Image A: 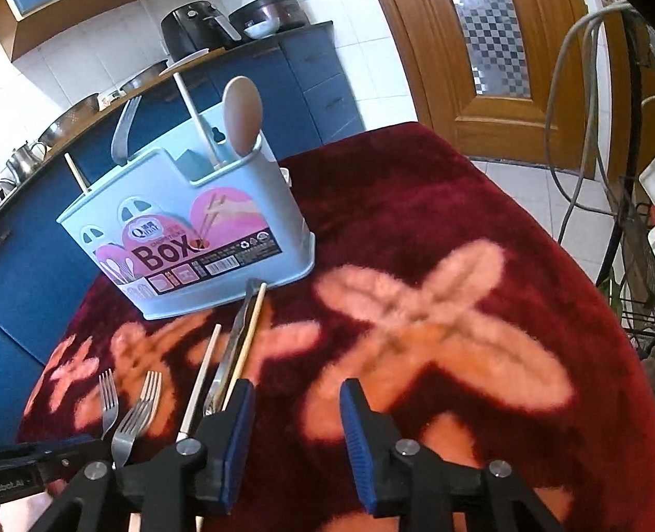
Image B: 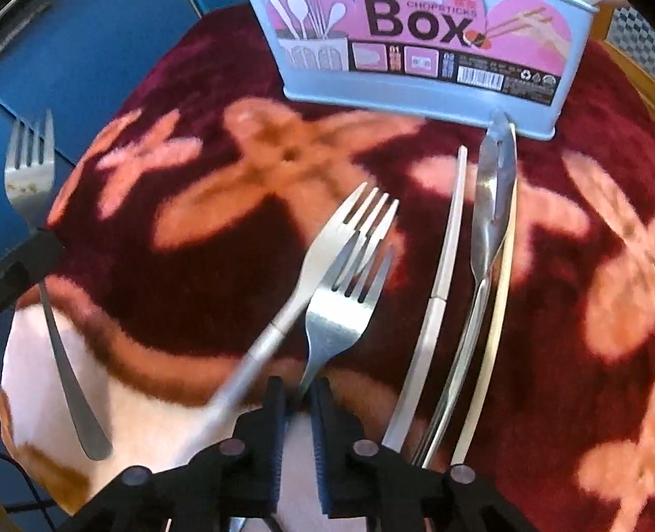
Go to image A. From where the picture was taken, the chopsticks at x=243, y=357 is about 19.5 centimeters away.
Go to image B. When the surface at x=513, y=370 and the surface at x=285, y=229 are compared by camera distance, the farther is the surface at x=285, y=229.
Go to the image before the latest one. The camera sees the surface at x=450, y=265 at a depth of 21.1 centimeters.
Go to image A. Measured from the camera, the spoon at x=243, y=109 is 15.6 centimeters away.
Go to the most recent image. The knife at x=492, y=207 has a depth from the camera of 13.5 centimeters.
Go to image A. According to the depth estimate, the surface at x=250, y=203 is 20.9 centimeters from the camera.
